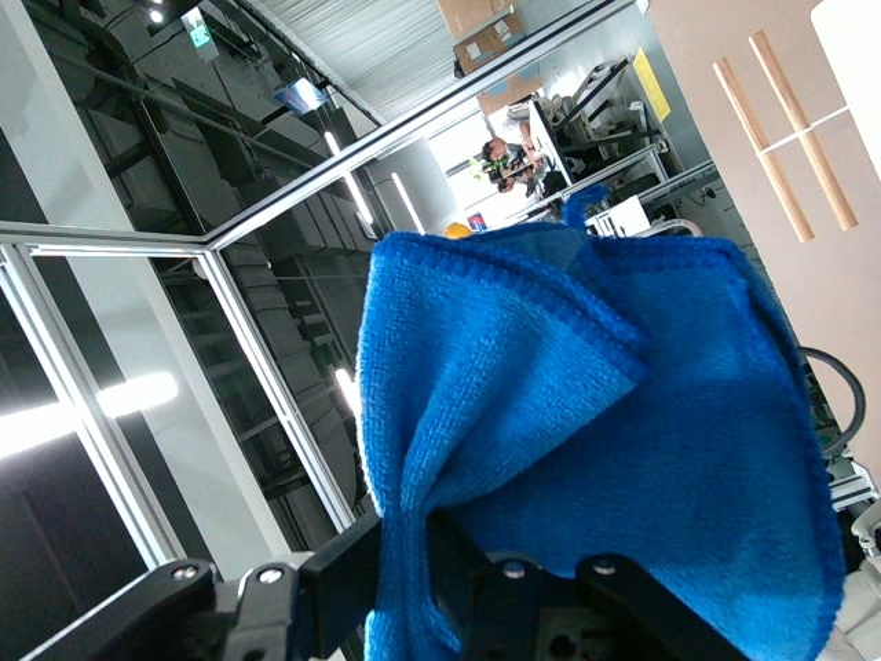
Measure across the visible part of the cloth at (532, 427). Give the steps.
True size ≈ 11.4 cm
Edge pixels: (359, 427), (812, 427)
Size in pixels = 812 - 359 = 453 px
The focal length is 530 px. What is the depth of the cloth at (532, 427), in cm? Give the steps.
Distance from the camera = focal length × true size / size in pixels = 530 × 11.4 / 453 = 13.3 cm
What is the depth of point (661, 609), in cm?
9.3
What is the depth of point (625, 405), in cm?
13.5
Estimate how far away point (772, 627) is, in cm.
12.8
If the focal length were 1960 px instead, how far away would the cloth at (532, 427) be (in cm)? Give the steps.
Distance from the camera = focal length × true size / size in pixels = 1960 × 11.4 / 453 = 49.3 cm
